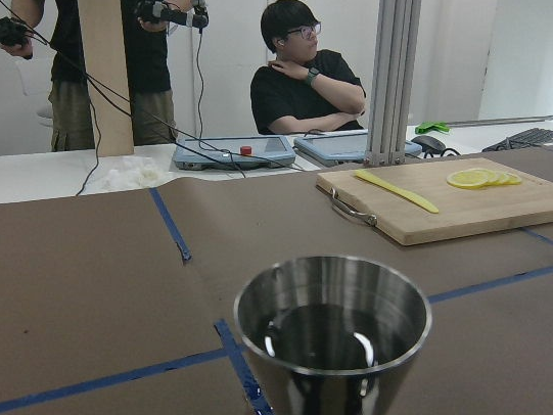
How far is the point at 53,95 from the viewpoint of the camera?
1.516 metres

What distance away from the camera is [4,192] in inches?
38.70

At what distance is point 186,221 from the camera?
59.5 cm

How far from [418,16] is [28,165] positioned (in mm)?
950

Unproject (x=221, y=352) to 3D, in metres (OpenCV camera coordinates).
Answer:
(-0.042, 0.109, 0.361)

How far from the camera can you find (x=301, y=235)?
1.833 feet

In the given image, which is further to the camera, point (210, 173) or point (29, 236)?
point (210, 173)

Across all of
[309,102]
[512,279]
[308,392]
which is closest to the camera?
[308,392]

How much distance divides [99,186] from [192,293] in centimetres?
66.1

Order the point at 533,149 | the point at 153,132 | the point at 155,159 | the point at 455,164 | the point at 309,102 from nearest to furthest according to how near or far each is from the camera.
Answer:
the point at 455,164 → the point at 533,149 → the point at 155,159 → the point at 153,132 → the point at 309,102

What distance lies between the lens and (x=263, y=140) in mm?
1306

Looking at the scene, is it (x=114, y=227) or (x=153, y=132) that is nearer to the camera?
(x=114, y=227)

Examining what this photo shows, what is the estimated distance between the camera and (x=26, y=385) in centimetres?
32.7

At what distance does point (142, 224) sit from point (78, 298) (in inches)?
6.60

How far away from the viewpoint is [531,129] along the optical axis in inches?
62.33

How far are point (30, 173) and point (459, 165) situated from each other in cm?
92.9

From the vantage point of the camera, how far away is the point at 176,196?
67.2 cm

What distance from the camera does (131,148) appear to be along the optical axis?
4.120 ft

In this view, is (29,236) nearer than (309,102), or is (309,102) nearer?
(29,236)

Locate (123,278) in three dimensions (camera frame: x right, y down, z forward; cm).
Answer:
(-14.7, 6.8, 46.3)

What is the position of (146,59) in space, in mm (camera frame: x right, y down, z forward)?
(-414, -472, 1528)

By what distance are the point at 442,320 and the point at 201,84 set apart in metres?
2.366

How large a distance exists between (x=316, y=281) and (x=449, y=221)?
374 mm
